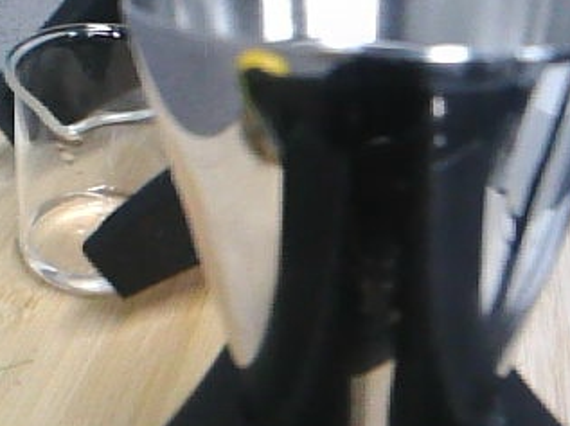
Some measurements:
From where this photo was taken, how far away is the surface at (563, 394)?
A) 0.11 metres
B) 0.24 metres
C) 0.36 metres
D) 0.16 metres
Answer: B) 0.24 metres
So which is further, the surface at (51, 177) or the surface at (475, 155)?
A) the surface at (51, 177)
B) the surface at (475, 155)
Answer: A) the surface at (51, 177)
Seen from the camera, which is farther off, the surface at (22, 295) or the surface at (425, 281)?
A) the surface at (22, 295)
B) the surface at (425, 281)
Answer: A) the surface at (22, 295)
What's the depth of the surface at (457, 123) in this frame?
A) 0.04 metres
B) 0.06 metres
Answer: B) 0.06 metres
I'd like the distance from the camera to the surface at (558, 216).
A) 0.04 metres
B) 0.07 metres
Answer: B) 0.07 metres
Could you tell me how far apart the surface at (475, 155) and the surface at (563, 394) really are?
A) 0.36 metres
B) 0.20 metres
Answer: B) 0.20 metres
